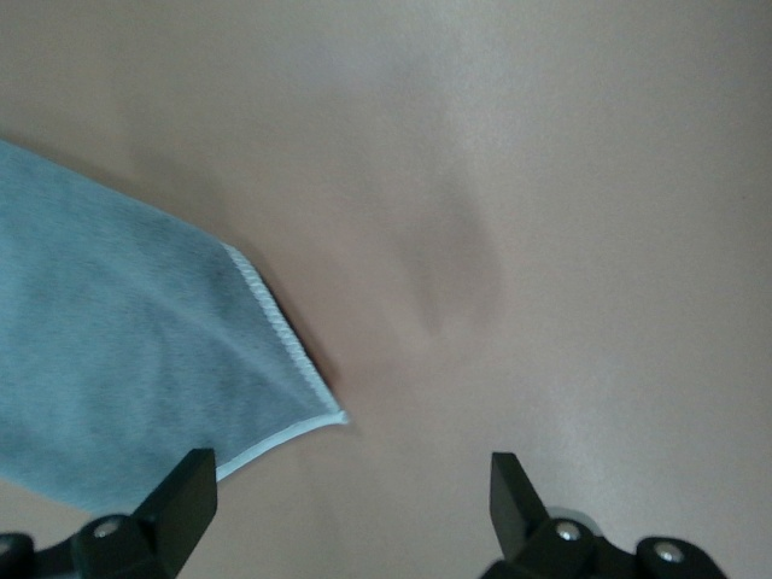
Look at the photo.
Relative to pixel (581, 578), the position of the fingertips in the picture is higher.
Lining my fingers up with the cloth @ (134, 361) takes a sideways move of 13.0 centimetres left.
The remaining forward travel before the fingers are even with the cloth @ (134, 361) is 9.7 centimetres.
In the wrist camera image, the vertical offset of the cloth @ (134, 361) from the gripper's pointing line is 1.0 centimetres up.
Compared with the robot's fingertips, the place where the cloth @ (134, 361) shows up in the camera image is higher.
